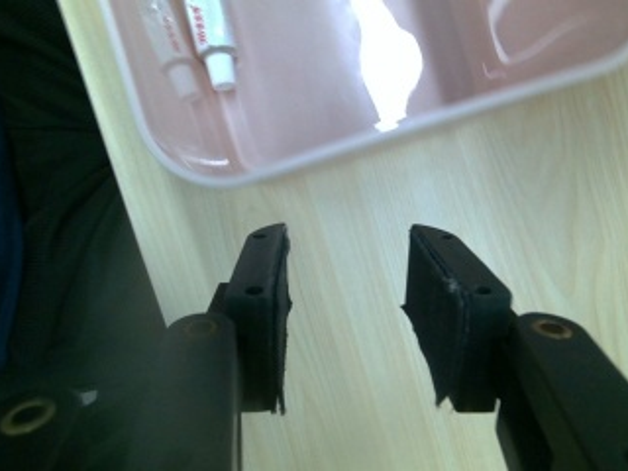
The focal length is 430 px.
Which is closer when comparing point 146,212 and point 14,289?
point 146,212

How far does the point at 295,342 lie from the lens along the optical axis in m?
0.26

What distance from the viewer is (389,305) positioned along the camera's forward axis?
0.26 meters

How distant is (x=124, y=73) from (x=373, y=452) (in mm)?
276

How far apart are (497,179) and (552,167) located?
0.03 m

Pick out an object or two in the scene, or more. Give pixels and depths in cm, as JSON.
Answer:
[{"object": "pink box", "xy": [309, 67], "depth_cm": 24.7}]

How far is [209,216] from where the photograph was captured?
25.6cm

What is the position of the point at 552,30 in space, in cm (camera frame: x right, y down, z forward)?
(13.5, -11.6, 24.0)

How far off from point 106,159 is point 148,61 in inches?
3.98

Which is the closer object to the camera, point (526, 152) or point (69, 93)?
point (526, 152)

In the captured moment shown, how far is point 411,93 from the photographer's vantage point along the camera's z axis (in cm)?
24.6

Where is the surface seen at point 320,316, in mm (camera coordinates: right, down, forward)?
(4, 49, 260)

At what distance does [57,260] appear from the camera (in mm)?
300

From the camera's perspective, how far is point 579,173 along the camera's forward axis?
247 millimetres

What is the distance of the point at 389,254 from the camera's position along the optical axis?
255mm

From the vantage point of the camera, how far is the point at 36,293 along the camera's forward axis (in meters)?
0.30

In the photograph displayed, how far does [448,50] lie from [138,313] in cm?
27.2
